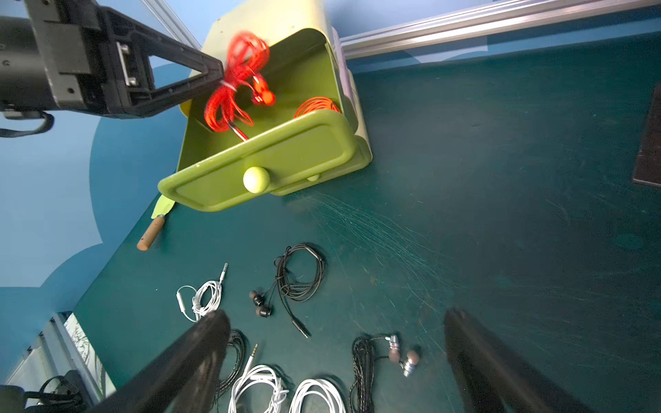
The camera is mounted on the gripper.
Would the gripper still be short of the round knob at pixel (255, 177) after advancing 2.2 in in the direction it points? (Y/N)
Y

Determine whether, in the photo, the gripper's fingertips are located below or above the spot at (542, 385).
above

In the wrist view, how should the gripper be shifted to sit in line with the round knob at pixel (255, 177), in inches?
2.8 in to the left, 0.3 in up

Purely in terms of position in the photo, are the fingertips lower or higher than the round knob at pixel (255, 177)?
lower

